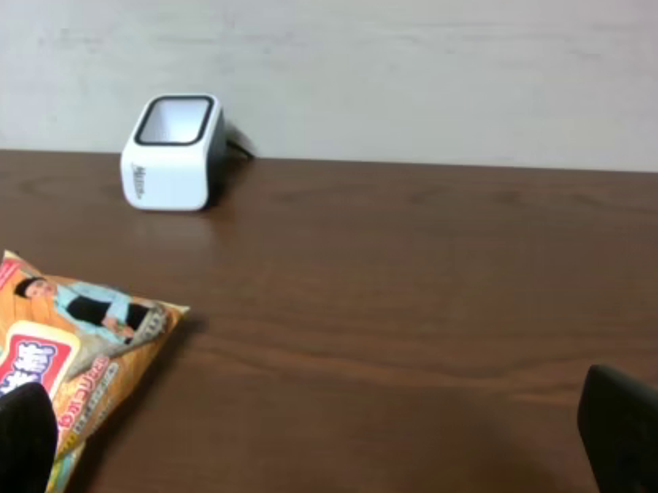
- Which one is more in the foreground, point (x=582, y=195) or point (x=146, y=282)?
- Point (x=146, y=282)
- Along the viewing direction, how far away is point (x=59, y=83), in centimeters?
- Around 60.5 cm
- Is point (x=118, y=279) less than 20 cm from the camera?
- No
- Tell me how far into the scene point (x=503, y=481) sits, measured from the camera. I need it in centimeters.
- Around 26.3 cm
